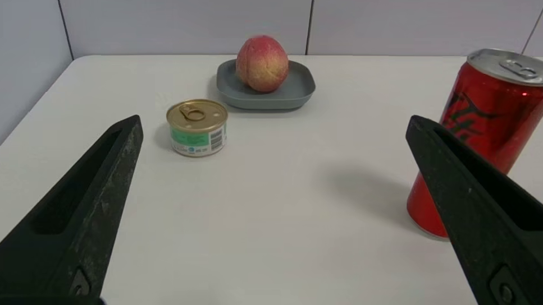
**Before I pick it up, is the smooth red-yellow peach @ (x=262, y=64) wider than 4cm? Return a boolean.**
True

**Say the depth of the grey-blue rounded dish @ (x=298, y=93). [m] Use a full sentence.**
The estimated depth of the grey-blue rounded dish @ (x=298, y=93) from the camera is 0.498m.

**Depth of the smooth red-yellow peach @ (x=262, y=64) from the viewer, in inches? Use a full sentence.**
From the lens, the smooth red-yellow peach @ (x=262, y=64) is about 18.5in away.

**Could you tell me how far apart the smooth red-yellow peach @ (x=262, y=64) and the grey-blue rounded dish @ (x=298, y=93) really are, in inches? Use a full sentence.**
The vector from the smooth red-yellow peach @ (x=262, y=64) to the grey-blue rounded dish @ (x=298, y=93) has a length of 2.7in.

